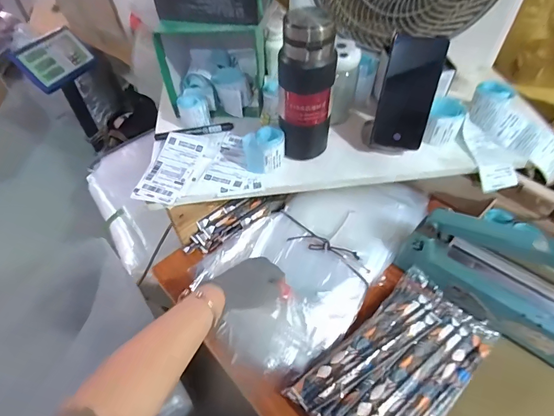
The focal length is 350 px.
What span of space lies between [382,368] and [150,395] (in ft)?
0.965

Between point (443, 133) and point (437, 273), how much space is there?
8.97 inches

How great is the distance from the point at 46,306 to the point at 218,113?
159.9 cm

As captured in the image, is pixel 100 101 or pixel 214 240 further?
pixel 100 101

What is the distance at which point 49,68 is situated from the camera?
1178mm

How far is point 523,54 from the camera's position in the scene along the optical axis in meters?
0.760

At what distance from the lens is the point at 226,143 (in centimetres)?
62.5

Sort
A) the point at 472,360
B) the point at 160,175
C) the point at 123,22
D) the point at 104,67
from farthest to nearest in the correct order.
the point at 104,67 → the point at 123,22 → the point at 160,175 → the point at 472,360

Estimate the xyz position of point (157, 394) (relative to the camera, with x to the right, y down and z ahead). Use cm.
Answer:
(-11.9, 18.5, 33.7)

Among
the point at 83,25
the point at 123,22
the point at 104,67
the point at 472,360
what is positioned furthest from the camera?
the point at 104,67

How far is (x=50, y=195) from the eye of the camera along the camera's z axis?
1637 mm

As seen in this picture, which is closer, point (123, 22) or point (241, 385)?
point (241, 385)

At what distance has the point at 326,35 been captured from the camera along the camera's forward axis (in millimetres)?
455

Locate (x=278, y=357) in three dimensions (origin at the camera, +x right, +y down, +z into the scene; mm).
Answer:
(2, 217, 503)

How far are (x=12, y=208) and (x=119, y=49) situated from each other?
88.9 cm

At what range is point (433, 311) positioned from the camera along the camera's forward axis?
0.509 metres

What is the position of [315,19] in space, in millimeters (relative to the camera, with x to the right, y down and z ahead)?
(48, -238, 454)

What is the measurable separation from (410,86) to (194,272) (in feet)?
1.491

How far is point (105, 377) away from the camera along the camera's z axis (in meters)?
0.324

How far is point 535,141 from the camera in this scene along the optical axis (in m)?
0.582

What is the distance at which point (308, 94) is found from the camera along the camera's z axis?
1.655ft

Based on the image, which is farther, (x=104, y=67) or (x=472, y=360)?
(x=104, y=67)

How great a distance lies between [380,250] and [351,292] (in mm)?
92
